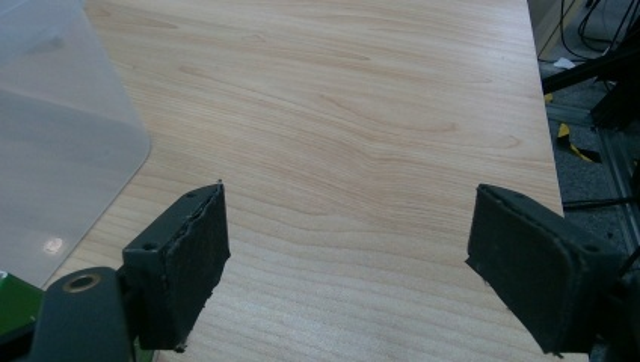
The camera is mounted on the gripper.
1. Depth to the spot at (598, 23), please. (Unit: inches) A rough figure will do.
54 inches
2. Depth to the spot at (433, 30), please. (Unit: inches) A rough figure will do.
12 inches
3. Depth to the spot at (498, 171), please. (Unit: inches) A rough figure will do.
8 inches
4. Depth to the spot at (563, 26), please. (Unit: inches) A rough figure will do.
49 inches
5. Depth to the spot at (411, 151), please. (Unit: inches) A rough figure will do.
8 inches
